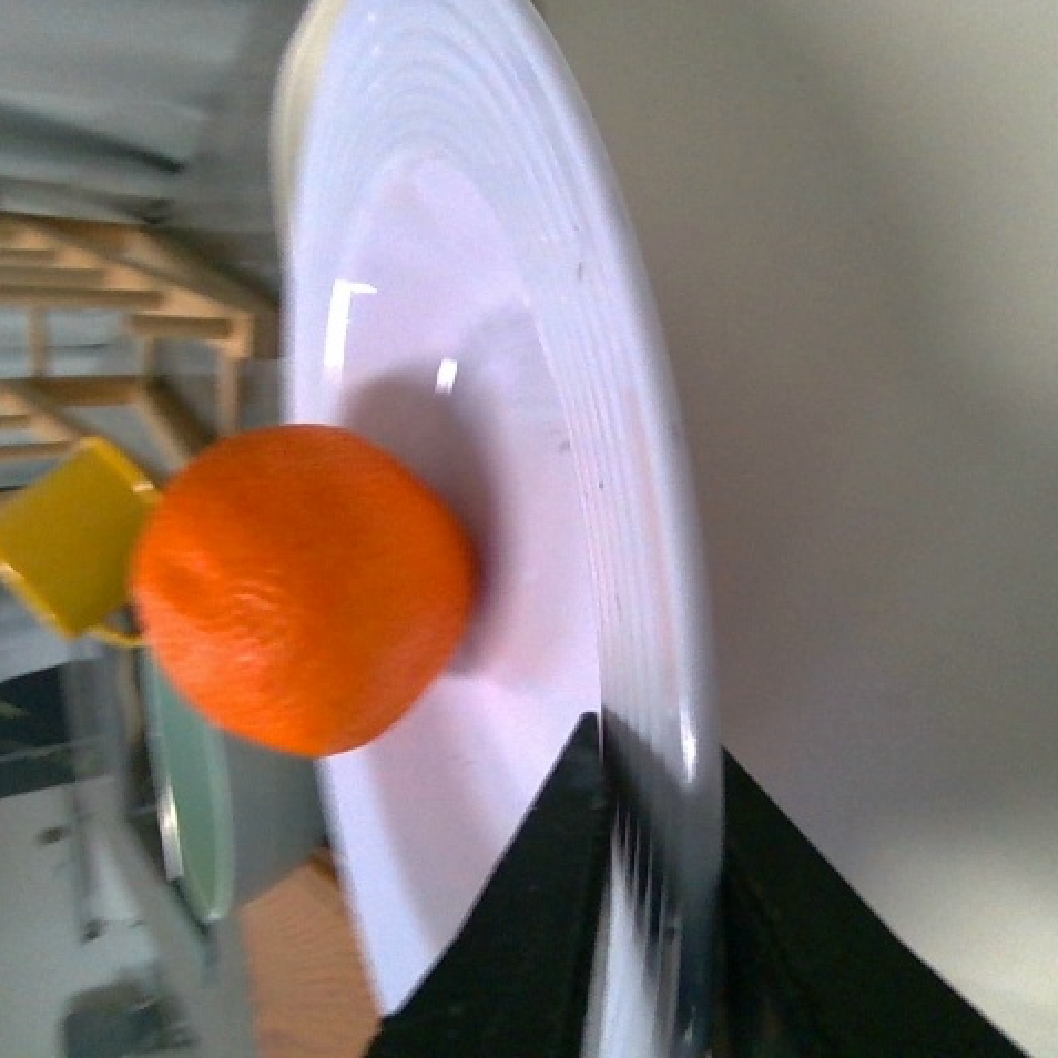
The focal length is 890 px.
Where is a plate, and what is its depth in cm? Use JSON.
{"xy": [471, 324], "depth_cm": 17.8}
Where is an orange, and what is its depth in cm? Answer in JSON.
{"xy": [304, 575], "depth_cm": 15.5}
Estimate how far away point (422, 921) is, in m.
0.20
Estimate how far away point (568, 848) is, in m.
0.08
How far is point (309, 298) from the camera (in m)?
0.22
